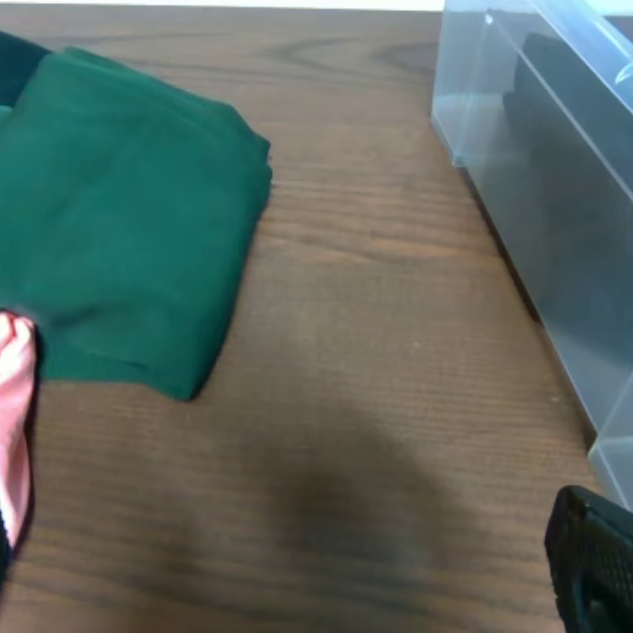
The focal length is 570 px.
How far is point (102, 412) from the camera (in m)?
0.25
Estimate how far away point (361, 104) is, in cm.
42.2
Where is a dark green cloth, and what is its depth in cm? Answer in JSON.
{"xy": [88, 231], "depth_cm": 23.8}
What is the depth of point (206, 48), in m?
0.48
